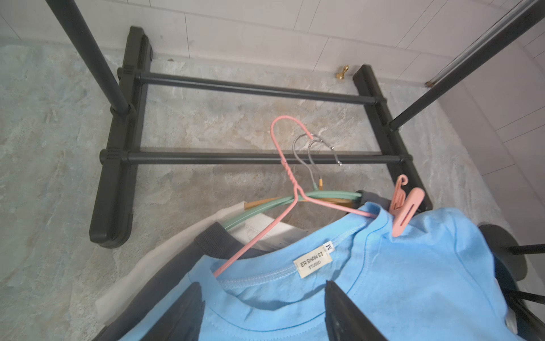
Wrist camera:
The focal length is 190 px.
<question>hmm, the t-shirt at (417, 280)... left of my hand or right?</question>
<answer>Right, judging by the image.</answer>
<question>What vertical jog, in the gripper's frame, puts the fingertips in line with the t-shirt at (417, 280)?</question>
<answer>Move the gripper 9.3 cm down.</answer>
